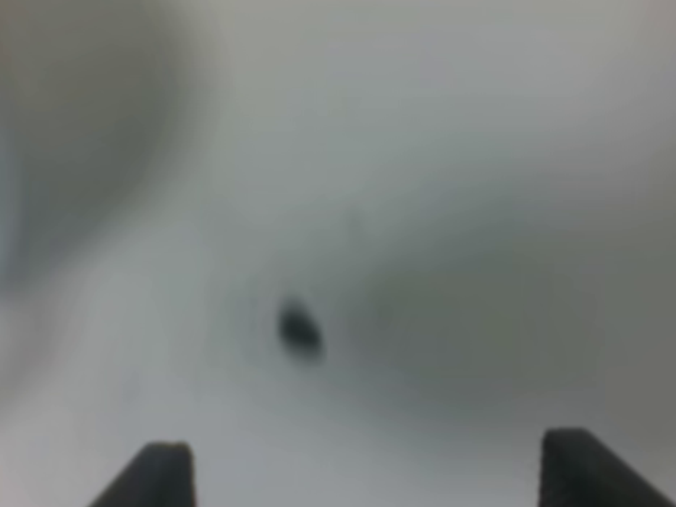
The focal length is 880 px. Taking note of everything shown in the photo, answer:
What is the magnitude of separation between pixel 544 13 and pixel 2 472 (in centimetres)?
15.4

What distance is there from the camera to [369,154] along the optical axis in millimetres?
192

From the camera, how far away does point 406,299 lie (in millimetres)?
191

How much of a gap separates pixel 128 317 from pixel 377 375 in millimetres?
56

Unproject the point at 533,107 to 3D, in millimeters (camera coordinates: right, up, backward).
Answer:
(42, 31, -191)

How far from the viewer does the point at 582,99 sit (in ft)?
0.63

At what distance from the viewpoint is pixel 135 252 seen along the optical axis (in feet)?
0.63

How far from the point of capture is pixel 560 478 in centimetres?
11.6

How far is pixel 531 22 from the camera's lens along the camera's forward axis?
0.19 m

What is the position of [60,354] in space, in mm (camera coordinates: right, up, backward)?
(-61, -22, -193)

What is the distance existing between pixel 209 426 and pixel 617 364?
89 millimetres

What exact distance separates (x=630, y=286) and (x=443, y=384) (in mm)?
45

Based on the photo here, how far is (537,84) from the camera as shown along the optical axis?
19.2 centimetres

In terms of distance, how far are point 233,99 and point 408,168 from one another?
0.04 meters

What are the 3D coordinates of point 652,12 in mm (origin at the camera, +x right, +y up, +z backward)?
(67, 52, -192)

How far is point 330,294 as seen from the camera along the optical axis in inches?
7.54

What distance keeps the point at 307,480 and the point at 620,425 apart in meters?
0.07

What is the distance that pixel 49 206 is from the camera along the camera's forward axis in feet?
0.64
